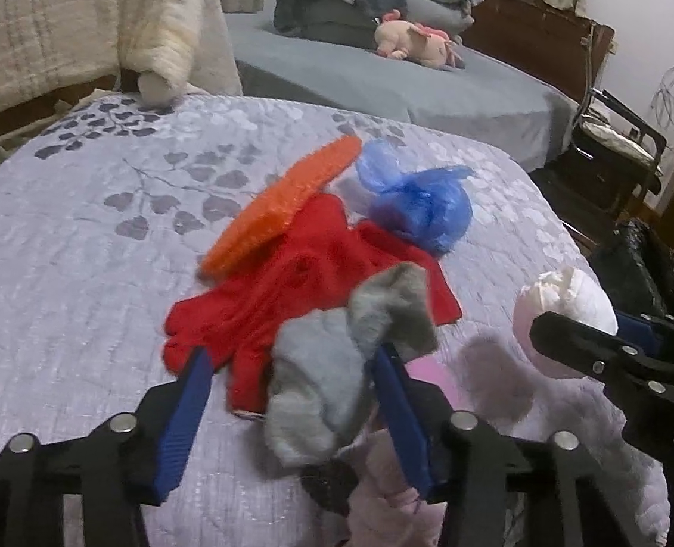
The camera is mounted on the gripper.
| pixel of the grey sock | [335, 375] |
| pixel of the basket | No basket in this image. |
| pixel of the blue plastic bag | [424, 203] |
| the red cloth @ [293, 292]/point [421, 43] closer to camera | The red cloth @ [293, 292]. |
| closest between point [229, 0] and point [259, 65] | Point [259, 65]. |
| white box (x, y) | Not found. |
